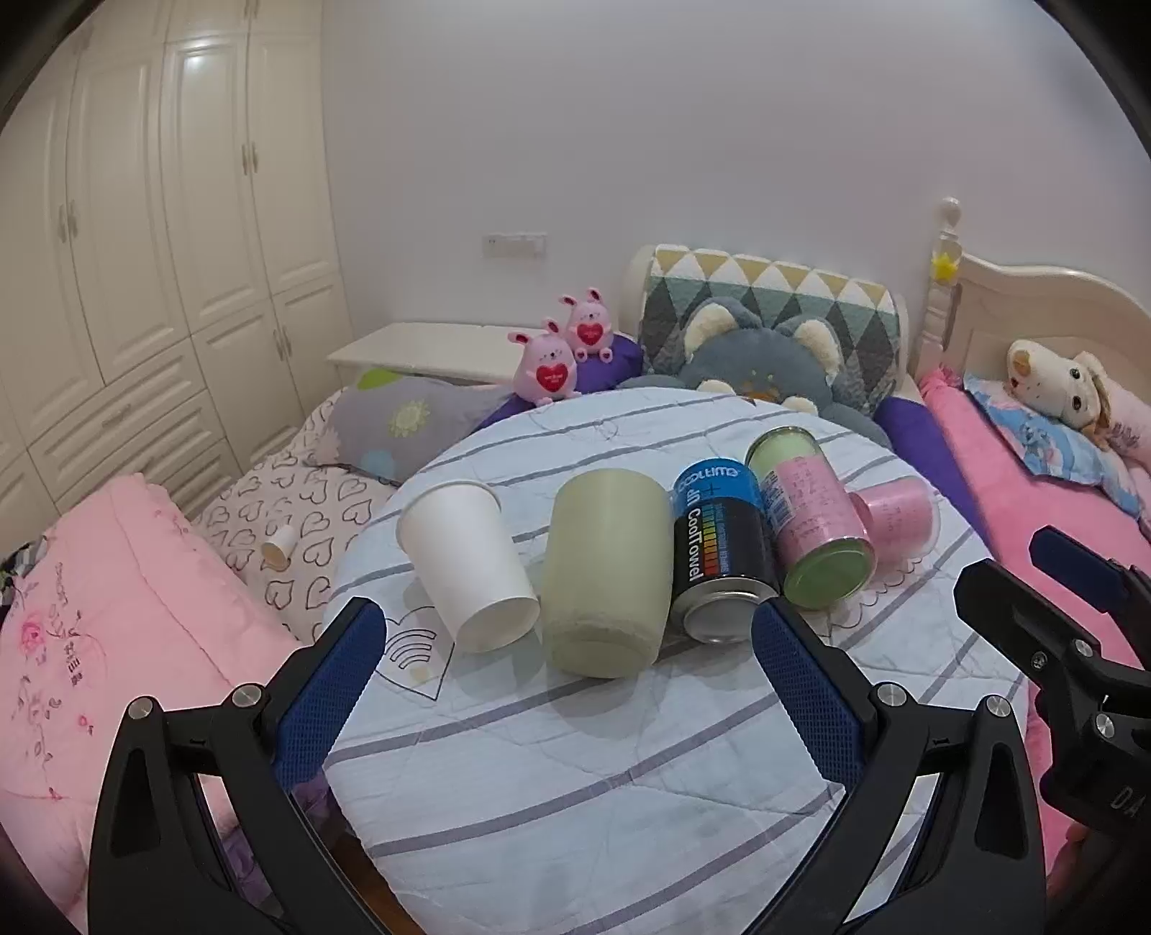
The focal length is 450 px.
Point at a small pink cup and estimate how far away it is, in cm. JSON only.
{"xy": [900, 515], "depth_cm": 24.8}
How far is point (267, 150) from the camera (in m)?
1.097
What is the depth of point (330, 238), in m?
1.561
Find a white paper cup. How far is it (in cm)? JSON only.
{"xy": [465, 565], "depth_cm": 23.0}
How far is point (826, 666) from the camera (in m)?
0.073
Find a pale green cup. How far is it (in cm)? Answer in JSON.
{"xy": [605, 572], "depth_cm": 21.5}
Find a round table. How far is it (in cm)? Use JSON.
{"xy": [576, 777], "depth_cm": 18.0}
